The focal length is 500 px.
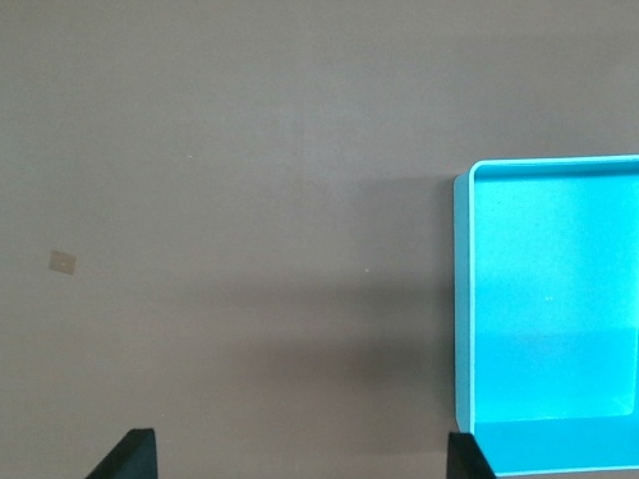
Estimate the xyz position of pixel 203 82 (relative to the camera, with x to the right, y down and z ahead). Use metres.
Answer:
(-0.127, -0.173, 0.558)

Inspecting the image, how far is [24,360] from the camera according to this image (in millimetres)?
593

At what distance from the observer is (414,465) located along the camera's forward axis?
0.590 metres

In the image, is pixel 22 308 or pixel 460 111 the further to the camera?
pixel 22 308

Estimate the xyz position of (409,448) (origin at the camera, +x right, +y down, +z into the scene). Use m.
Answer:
(0.110, 0.257, 0.589)

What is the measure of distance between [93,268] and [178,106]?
0.210m

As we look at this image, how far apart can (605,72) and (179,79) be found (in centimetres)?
47.2

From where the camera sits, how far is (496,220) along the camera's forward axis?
1.833ft

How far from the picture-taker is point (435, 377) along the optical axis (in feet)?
1.901

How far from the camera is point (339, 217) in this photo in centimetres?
56.7

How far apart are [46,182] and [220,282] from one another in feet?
0.742

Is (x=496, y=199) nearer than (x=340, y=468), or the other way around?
(x=496, y=199)

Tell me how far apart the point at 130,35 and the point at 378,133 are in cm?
29.1

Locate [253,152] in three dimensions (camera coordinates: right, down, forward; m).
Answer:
(-0.073, -0.097, 0.563)

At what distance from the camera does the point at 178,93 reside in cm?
56.0

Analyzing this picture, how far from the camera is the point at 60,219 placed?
576mm

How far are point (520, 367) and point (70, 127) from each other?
1.926 ft

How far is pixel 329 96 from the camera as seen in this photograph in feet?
1.821

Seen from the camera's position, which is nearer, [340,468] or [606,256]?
[606,256]

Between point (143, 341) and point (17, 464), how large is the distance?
228 millimetres

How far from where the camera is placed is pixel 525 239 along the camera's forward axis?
559mm
